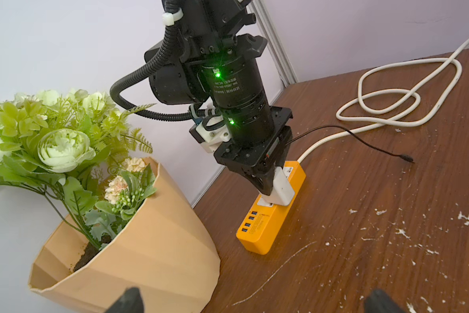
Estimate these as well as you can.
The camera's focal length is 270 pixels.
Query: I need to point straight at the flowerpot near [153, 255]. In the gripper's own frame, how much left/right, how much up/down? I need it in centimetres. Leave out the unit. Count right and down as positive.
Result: -11.1, 15.7
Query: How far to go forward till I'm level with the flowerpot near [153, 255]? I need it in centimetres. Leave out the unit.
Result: 15.6
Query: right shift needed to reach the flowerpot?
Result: no
